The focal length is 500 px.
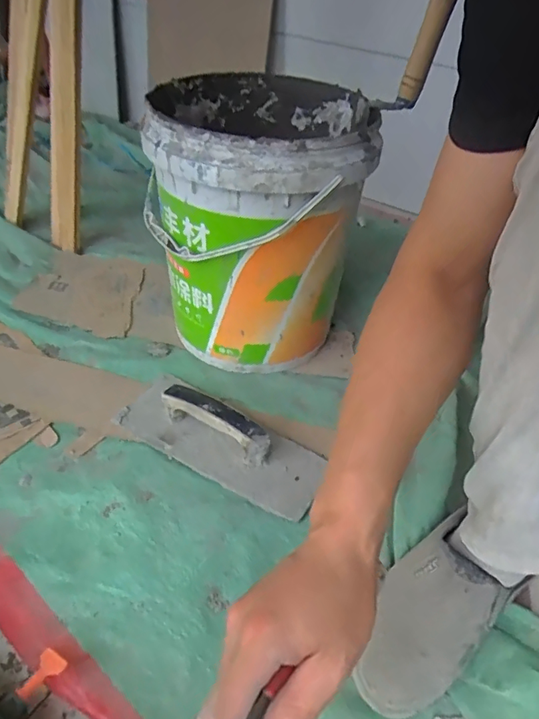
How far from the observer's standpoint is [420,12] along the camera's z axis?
1.714 m

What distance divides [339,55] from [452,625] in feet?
5.245

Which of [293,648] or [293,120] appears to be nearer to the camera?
[293,648]

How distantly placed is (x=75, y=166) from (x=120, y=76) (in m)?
1.544

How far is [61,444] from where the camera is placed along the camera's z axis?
67.9cm

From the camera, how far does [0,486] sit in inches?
24.67

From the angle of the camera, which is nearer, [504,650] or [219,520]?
[504,650]

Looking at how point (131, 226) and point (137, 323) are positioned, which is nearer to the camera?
point (137, 323)

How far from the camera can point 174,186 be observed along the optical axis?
26.13 inches

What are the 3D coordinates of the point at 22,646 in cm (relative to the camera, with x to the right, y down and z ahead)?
(-24.3, 28.2, 49.7)

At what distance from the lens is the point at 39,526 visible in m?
0.590

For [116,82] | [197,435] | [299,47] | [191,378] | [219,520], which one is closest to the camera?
[219,520]

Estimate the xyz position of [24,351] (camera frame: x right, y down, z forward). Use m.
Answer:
(-0.396, -0.013, 0.816)

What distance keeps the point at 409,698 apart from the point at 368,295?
704mm

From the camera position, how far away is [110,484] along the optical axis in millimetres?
628

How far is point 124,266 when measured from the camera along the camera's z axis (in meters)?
1.039

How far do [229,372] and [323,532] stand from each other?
48.7 centimetres

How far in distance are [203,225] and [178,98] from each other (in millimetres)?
276

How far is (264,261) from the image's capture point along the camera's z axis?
67.8 cm

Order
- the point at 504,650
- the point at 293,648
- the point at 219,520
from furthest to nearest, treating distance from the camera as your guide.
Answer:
the point at 219,520
the point at 504,650
the point at 293,648

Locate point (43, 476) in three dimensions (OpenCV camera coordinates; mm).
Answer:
(-289, 150, 646)

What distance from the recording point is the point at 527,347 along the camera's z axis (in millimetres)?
324

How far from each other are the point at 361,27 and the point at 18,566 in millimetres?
1723
